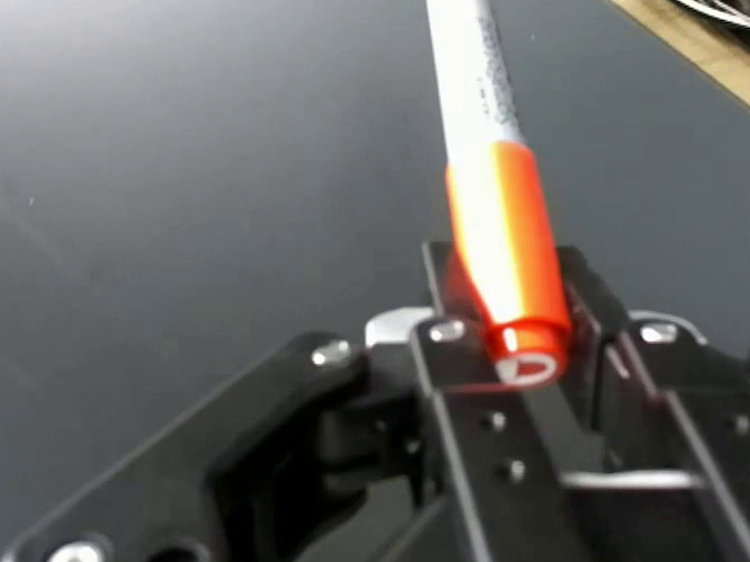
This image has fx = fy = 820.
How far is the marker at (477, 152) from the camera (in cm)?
16.6
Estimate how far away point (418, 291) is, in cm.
37.0
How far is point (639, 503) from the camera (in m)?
0.09
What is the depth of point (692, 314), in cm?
35.5
